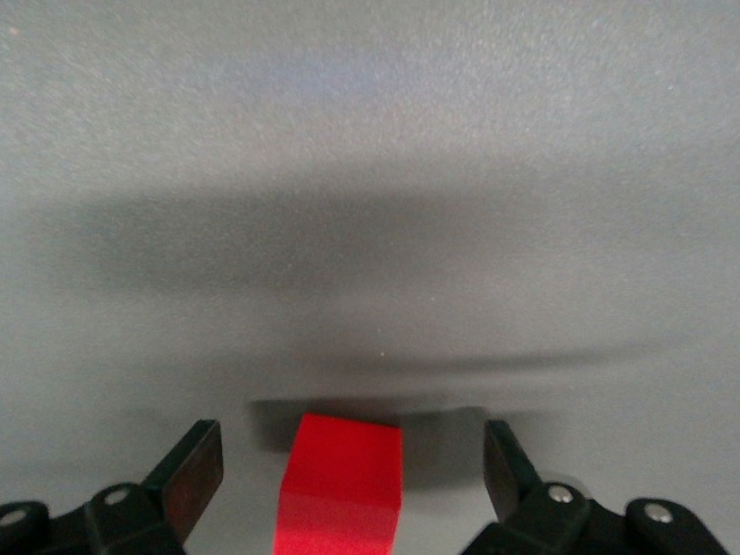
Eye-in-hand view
- point (x=485, y=172) distance to camera (centimetres): 12.8
- camera-to-point (x=718, y=298) distance (centimetres): 13.6
- point (x=46, y=501) camera distance (centimetres): 16.9
- distance camera to the red cube at (x=342, y=483) (centimetres): 12.5
- direct distance the red cube at (x=342, y=483)–point (x=718, y=298) (centimetres): 12.6
- foreground pick, point (x=635, y=526) vs point (x=664, y=470): point (x=635, y=526)
